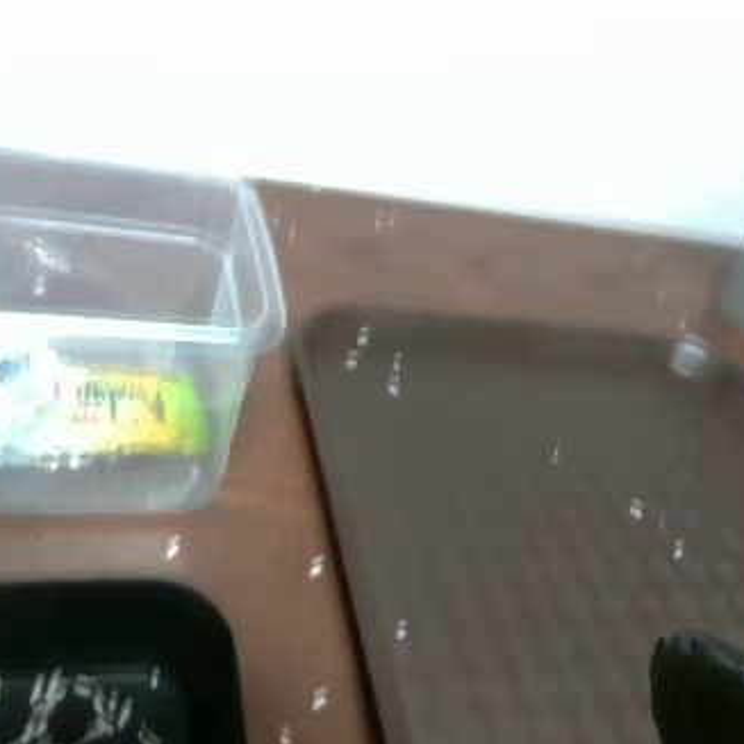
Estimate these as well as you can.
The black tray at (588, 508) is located 30.2 cm from the end effector's fingertips.
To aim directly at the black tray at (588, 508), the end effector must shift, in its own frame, down.
